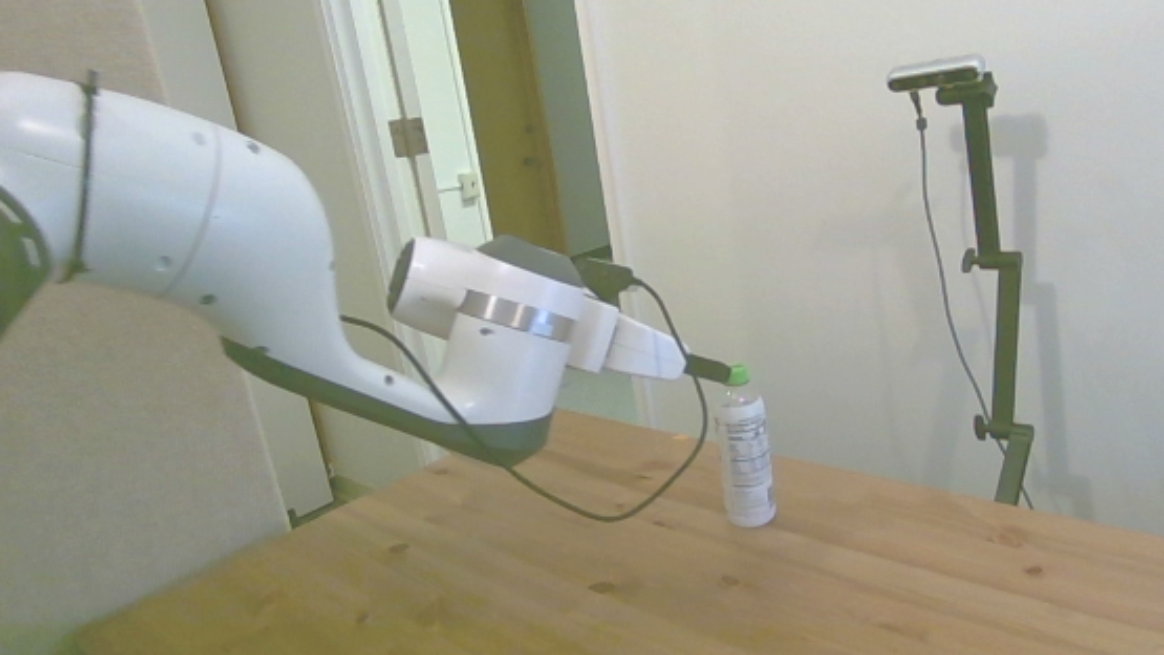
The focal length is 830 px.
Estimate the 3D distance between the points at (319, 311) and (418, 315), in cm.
17.1
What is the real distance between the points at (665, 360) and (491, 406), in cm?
18.4
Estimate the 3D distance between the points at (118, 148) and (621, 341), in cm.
40.6
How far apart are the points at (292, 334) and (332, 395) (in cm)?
5.5
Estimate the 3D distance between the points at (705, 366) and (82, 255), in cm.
53.8
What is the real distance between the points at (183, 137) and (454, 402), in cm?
25.3
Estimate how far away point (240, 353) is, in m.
0.511
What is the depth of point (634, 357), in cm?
73.7
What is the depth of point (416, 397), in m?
0.591
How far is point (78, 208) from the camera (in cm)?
41.6
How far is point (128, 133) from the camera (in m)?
0.431
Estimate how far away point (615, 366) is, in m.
0.735
